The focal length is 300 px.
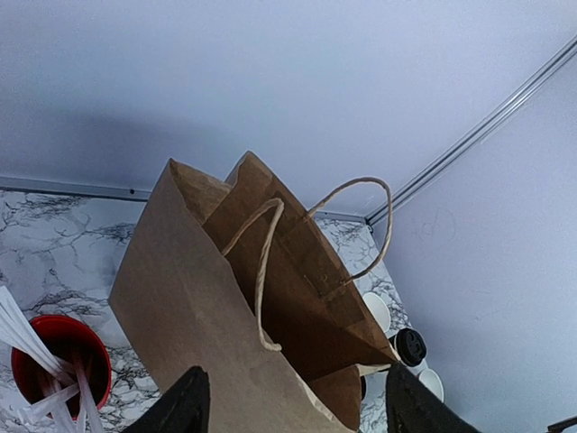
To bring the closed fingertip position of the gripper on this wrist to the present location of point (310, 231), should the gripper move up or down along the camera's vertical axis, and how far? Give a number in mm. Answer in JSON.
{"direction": "up", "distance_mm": 44}

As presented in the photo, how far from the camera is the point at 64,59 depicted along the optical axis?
11.38 inches

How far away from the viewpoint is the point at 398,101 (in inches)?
22.87

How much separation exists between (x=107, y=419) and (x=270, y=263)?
1.057 ft

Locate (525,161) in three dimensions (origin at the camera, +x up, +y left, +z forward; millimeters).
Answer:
(166, -627, 651)

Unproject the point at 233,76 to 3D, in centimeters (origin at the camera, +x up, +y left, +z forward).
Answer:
(22.4, 9.4, 42.6)

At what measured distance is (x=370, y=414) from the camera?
555mm

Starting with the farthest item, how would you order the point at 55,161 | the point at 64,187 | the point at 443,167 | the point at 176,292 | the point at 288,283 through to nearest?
the point at 443,167 → the point at 64,187 → the point at 55,161 → the point at 288,283 → the point at 176,292

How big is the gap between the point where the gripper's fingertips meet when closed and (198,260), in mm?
146

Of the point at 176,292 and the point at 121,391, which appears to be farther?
the point at 121,391

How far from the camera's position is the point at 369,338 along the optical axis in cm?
27.6

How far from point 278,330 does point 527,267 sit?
0.694 metres

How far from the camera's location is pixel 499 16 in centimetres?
41.8

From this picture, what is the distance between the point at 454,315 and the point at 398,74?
678 mm

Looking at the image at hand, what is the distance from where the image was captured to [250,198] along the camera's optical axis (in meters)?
0.302

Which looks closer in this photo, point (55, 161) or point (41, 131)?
point (41, 131)

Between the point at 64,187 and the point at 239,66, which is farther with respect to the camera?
the point at 64,187

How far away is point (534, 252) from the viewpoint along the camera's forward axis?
0.624 metres

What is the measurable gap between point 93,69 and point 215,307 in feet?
1.208

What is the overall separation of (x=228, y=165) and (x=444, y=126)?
1.806 ft

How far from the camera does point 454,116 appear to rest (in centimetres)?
68.2

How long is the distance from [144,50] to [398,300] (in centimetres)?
86.4

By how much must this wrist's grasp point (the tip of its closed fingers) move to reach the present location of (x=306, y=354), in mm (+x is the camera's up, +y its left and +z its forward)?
(-97, -14, 234)

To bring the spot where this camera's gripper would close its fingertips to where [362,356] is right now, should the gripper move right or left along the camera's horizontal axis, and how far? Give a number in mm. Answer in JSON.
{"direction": "right", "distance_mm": 68}

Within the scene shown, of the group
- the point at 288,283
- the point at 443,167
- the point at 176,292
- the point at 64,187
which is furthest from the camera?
the point at 443,167

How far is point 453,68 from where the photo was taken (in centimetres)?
52.8

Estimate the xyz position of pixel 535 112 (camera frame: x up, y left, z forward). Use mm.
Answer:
(303, -667, 619)
